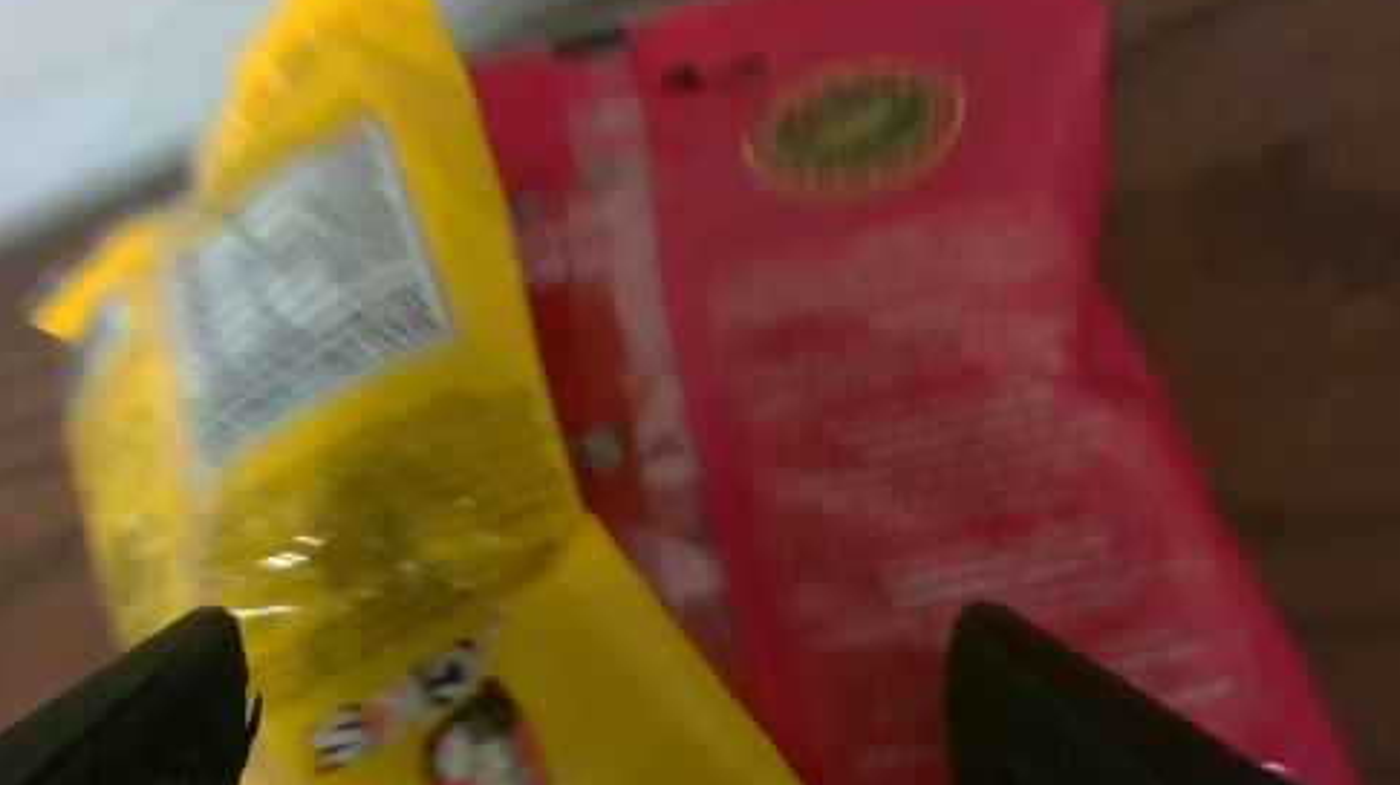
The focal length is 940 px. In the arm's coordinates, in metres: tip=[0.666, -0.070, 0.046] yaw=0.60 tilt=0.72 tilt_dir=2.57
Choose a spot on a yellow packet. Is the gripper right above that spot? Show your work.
Yellow packet: pixel (506, 720)
Going straight down, the gripper lands at: (582, 679)
Error right in the image ≈ -0.008 m
Error up in the image ≈ -0.004 m
Image right, in the arm's axes = (cos(yaw), sin(yaw)) = (cos(0.60), sin(0.60)) = (0.825, 0.565)
Image up, in the arm's axes = (-sin(yaw), cos(yaw)) = (-0.565, 0.825)
Move = error right × image right + error up × image up = -0.008 × (0.825, 0.565) + (-0.004) × (-0.565, 0.825) = (-0.004, -0.008) m
Goal = tip + move = (0.666, -0.070) + (-0.004, -0.008) = (0.662, -0.078) m
Distance to move = √((-0.004)² + (-0.008)²) = 0.009 m
Lined up (within 0.02 m)? 0.009 < 0.02, so yes
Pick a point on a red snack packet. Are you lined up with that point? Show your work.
Red snack packet: pixel (858, 177)
Going straight down, the gripper lands at: (582, 679)
Error right in the image ≈ 0.029 m
Error up in the image ≈ 0.059 m
Image right, in the arm's axes = (cos(yaw), sin(yaw)) = (cos(0.60), sin(0.60)) = (0.825, 0.565)
Image up, in the arm's axes = (-sin(yaw), cos(yaw)) = (-0.565, 0.825)
Move = error right × image right + error up × image up = 0.029 × (0.825, 0.565) + 0.059 × (-0.565, 0.825) = (-0.009, 0.065) m
Goal = tip + move = (0.666, -0.070) + (-0.009, 0.065) = (0.657, -0.005) m
Distance to move = √((-0.009)² + 0.065²) = 0.066 m
Lined up (within 0.02 m)? 0.066 ≥ 0.02, so no
